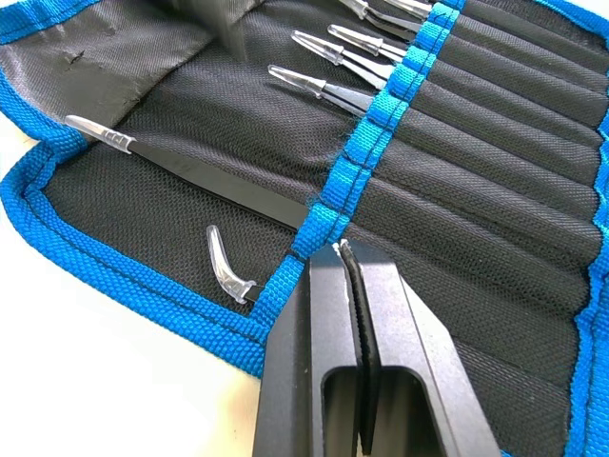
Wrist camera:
How far is the roll seen at <503, 162> from where the picture was taken?
Options: 0.132 metres | 0.082 metres | 0.052 metres
0.132 metres
Is pixel <236, 70> less than 0.2 metres out from the lens?
Options: Yes | No
Yes
Depth comparison between pixel <439, 132> and pixel <358, 220>: which is farther?
Options: pixel <439, 132> | pixel <358, 220>
pixel <439, 132>
What is the distance between pixel <236, 70> and pixel <215, 173>, measured point to point?
Options: 0.022 metres | 0.015 metres | 0.045 metres | 0.031 metres
0.045 metres
i need the depth for pixel <195, 121>
Options: 0.061 metres | 0.029 metres | 0.014 metres | 0.125 metres
0.125 metres
depth of pixel <554, 290>
Options: 0.054 metres | 0.107 metres
0.107 metres
Can you tell how far pixel <553, 212> is from the camera?
Options: 0.119 metres | 0.033 metres | 0.018 metres | 0.063 metres
0.119 metres
How far off is the roll seen at <503, 162> from pixel <358, 220>?
Options: 0.111 metres | 0.064 metres | 0.037 metres
0.064 metres
